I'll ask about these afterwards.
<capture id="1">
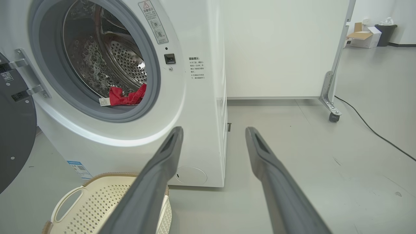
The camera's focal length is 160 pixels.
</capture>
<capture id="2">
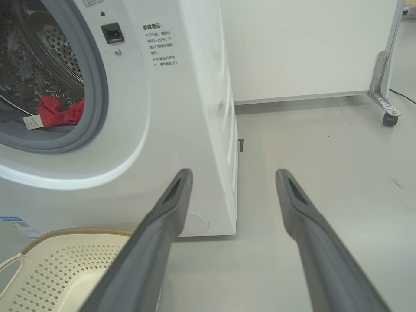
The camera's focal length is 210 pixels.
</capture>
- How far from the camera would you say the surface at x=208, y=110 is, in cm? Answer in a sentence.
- The surface at x=208, y=110 lies at roughly 30.3 cm from the camera.
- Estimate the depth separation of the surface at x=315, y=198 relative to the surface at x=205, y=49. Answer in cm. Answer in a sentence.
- Behind the surface at x=205, y=49, at a greater camera distance, sits the surface at x=315, y=198, by 20.1 cm.
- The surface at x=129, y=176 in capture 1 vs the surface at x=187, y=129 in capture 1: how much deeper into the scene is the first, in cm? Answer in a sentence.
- How much farther the surface at x=129, y=176 in capture 1 is than the surface at x=187, y=129 in capture 1 from the camera: 7.5 cm.
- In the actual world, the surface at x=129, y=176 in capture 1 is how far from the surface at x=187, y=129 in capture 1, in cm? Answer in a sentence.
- The distance separating the surface at x=129, y=176 in capture 1 and the surface at x=187, y=129 in capture 1 is roughly 24.5 cm.
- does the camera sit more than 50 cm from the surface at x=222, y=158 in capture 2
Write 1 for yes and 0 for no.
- 0
